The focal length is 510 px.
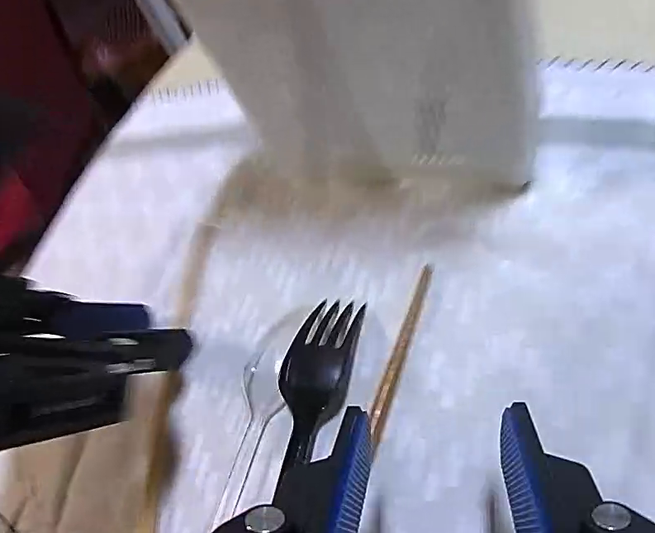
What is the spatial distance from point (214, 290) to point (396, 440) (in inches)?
4.89

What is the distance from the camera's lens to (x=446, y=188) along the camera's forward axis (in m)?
0.233

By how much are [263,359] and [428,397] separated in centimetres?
7.6

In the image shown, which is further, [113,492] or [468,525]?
[113,492]

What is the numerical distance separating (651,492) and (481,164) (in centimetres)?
15.0

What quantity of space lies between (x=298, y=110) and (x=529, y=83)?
0.329 feet

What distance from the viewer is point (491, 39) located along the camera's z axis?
0.508 ft

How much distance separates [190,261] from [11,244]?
3.452 feet

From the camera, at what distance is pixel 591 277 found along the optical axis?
180 millimetres

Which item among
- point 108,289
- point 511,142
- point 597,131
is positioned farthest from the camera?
point 108,289

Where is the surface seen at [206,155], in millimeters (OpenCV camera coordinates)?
(-82, -73, 329)

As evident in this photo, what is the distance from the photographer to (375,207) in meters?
0.243

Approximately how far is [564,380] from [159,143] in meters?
0.325

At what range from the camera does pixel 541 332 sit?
6.95 inches

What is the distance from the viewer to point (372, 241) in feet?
0.761

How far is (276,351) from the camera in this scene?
21.9 centimetres

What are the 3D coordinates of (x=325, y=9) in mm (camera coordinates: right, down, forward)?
(-4, -92, 167)

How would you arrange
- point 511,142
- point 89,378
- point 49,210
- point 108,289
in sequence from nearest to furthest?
1. point 89,378
2. point 511,142
3. point 108,289
4. point 49,210

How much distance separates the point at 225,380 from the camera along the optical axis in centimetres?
22.1

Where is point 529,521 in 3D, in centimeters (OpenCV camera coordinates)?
(3.4, 4.5, 7.7)

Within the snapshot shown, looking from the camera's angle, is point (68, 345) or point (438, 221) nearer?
point (68, 345)

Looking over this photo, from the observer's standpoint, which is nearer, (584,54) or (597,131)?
(597,131)

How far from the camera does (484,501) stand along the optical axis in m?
0.151
